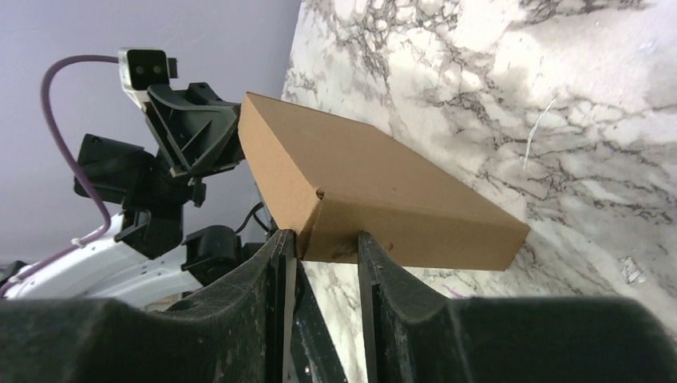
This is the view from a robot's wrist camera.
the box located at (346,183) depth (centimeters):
15
